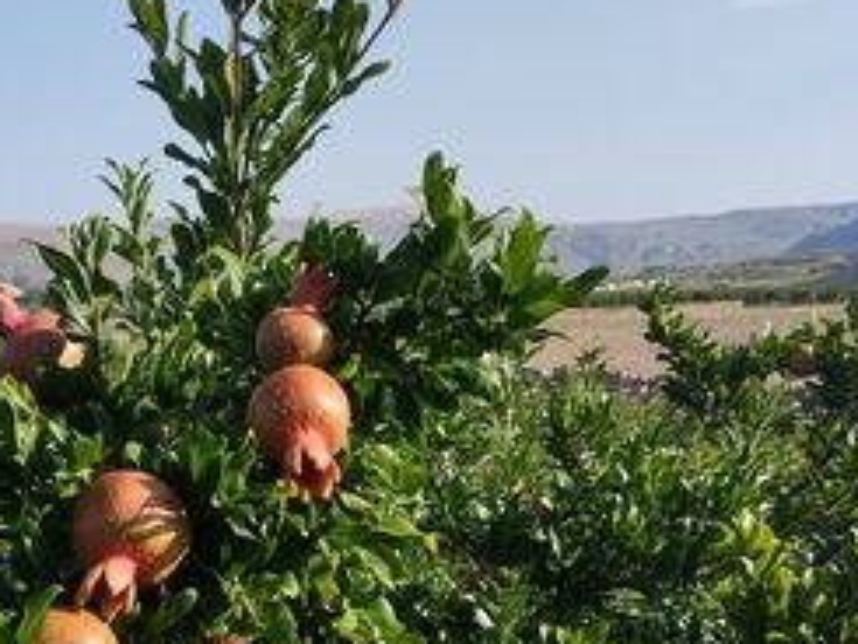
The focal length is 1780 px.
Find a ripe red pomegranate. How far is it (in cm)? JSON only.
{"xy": [127, 540], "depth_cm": 118.2}
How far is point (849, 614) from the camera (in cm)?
125.7
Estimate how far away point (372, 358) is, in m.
1.203
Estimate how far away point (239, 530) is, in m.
1.186
